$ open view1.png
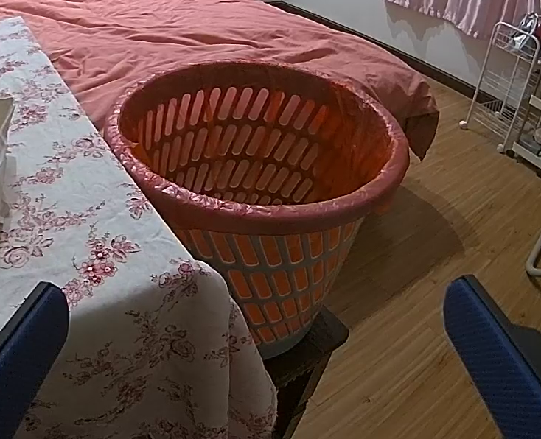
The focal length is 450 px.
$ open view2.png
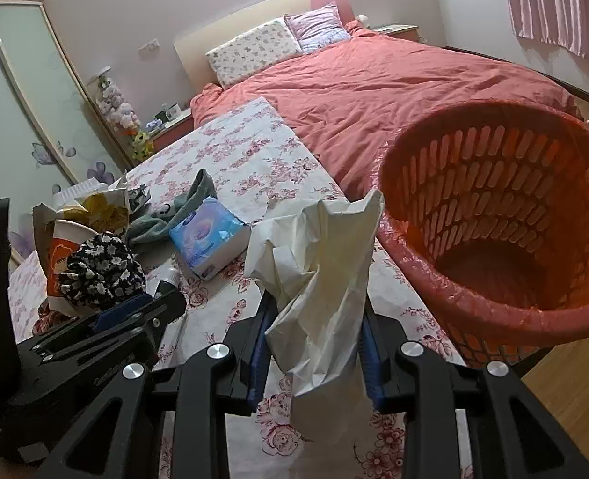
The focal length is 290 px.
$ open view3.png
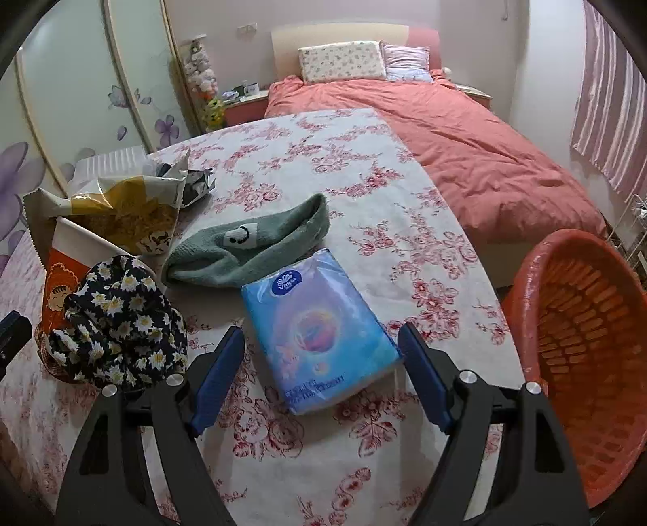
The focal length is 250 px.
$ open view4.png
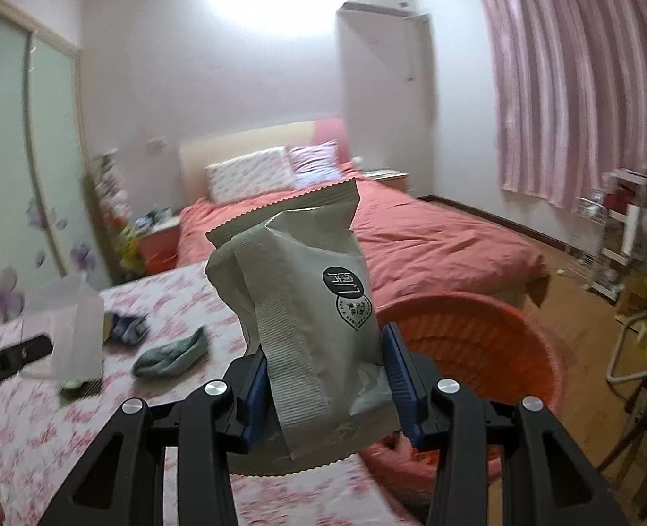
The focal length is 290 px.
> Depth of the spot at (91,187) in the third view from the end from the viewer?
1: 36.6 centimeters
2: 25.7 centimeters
2
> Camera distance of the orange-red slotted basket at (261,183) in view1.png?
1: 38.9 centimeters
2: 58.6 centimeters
2
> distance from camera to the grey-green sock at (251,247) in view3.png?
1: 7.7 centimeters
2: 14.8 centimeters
2
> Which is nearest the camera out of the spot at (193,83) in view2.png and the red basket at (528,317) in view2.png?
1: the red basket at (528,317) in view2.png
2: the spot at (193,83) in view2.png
1
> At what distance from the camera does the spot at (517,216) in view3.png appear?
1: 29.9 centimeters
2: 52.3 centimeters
2
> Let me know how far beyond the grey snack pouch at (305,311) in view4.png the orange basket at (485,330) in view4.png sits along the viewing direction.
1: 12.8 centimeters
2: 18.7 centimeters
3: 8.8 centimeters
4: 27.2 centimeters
4
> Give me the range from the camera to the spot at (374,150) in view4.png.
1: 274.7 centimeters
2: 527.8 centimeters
1
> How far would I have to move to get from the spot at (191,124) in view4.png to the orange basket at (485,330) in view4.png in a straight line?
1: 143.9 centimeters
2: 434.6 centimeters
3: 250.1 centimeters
3
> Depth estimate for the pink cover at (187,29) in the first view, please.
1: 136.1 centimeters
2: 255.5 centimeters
1
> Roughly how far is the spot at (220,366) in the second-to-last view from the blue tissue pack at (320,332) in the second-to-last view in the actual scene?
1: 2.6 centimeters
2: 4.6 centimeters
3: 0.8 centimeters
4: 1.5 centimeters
2
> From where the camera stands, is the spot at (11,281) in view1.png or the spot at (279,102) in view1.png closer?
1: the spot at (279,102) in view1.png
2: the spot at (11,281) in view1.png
2
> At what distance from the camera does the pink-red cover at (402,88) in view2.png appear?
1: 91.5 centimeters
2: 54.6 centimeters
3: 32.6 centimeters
1
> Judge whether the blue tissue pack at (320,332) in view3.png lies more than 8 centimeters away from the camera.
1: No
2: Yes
2
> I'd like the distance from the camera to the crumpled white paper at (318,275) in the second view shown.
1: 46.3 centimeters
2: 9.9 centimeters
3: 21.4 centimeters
2
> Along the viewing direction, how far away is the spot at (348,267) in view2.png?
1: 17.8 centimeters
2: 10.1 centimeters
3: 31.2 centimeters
2
